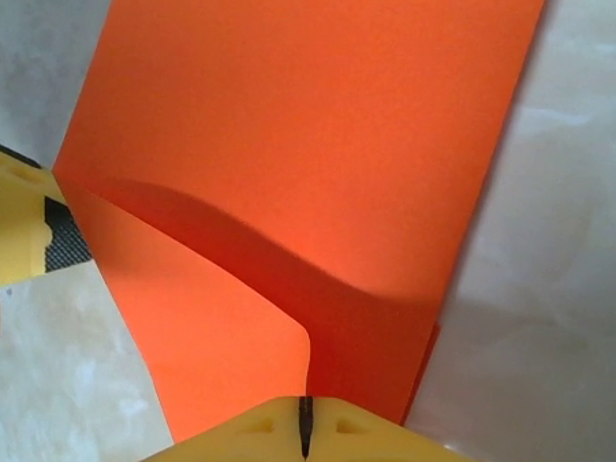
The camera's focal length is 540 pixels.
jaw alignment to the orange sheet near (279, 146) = Left: 0.01 m, up: 0.03 m
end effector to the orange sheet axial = 0.06 m
